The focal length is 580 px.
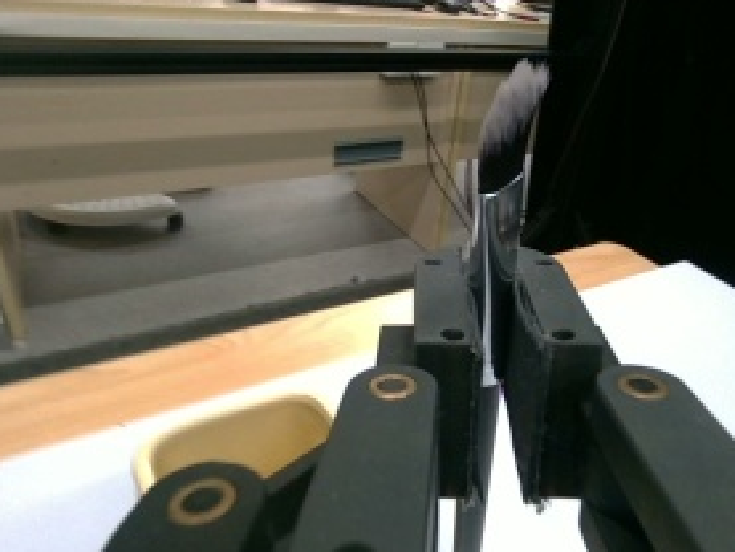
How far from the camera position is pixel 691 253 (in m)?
1.483

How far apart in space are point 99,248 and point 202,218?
34.4 centimetres

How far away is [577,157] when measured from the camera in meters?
1.512

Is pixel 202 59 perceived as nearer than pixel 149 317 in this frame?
Yes

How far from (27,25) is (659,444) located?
130.8 cm

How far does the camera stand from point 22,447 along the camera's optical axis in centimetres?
39.3

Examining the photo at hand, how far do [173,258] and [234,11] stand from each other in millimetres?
813

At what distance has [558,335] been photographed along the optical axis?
8.0cm

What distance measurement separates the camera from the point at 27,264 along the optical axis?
5.676 ft

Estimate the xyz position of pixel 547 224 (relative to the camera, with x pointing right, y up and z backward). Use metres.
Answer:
(0.526, 0.151, -1.630)

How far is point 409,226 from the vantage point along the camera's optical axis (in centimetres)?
204.1

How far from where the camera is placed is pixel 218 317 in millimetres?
1571

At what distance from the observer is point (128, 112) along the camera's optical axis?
130.9 cm

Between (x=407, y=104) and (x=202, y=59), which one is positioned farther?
(x=407, y=104)

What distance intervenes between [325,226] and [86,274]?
75.2cm

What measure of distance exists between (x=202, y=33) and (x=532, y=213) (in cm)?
98.6

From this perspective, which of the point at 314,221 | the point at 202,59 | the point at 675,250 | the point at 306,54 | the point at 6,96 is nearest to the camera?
the point at 202,59

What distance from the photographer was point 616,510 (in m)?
0.069

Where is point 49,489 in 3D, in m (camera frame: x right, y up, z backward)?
(-0.180, -0.122, -0.350)

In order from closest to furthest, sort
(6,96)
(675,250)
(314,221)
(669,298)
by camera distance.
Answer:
(669,298) < (6,96) < (675,250) < (314,221)

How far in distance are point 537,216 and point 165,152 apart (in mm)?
1003

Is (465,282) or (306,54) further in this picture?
(306,54)

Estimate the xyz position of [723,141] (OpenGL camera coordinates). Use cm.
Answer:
(87.9, 33.1, -133.0)
